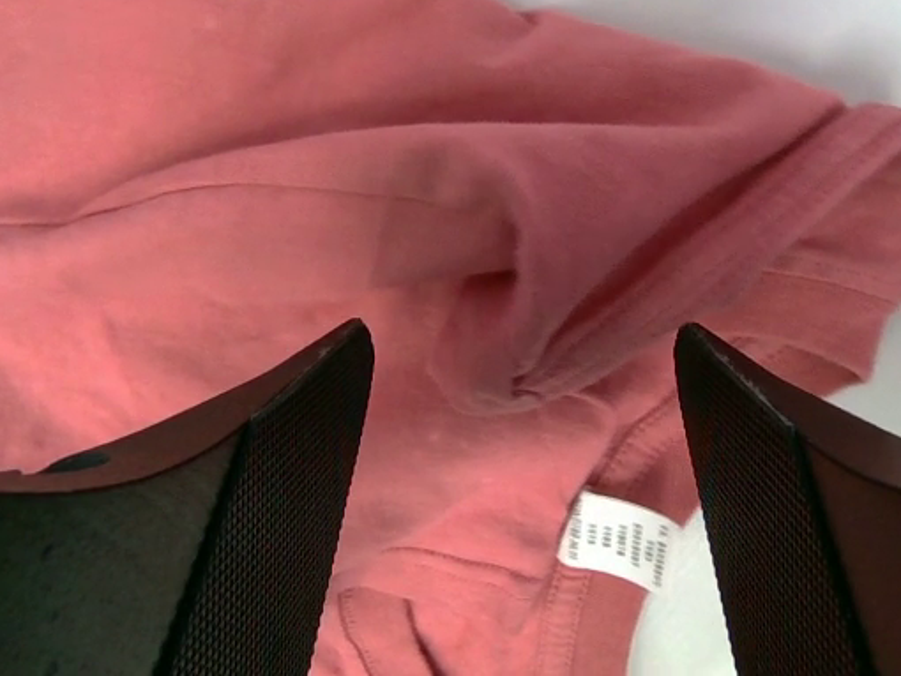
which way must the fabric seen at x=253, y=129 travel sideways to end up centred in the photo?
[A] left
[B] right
B
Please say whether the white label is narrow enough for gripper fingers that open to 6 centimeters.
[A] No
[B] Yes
B
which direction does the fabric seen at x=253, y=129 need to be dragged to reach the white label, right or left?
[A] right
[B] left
A
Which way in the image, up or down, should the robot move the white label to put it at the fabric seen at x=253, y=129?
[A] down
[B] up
B
